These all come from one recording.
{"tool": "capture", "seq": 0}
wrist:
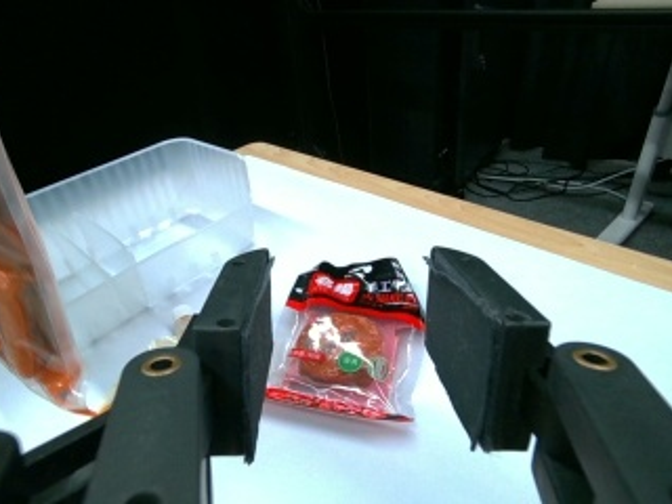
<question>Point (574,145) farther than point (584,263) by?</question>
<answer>~1.593 m</answer>
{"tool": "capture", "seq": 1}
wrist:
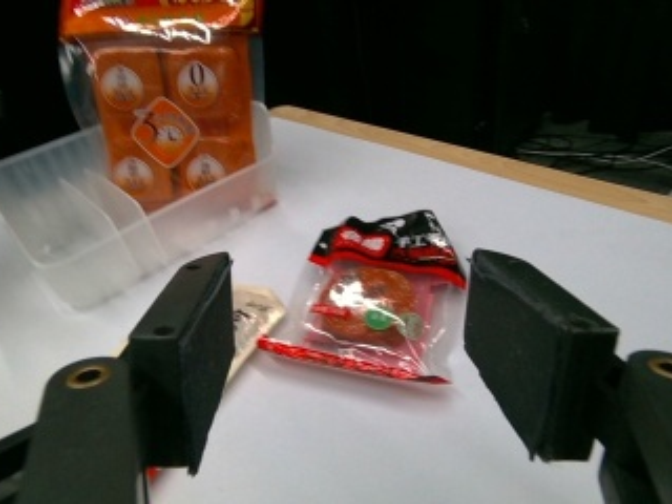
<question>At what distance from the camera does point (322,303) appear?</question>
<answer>~0.293 m</answer>
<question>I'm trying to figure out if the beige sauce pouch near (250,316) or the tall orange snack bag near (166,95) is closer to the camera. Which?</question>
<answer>The beige sauce pouch</answer>
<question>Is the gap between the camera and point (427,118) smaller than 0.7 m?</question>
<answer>No</answer>
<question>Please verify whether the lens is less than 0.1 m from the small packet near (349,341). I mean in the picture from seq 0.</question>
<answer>No</answer>
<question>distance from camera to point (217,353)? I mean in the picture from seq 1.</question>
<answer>~0.084 m</answer>
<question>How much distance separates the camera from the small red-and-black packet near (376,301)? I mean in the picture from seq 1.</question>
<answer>~0.287 m</answer>
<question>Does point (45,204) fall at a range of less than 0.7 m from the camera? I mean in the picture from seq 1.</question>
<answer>Yes</answer>
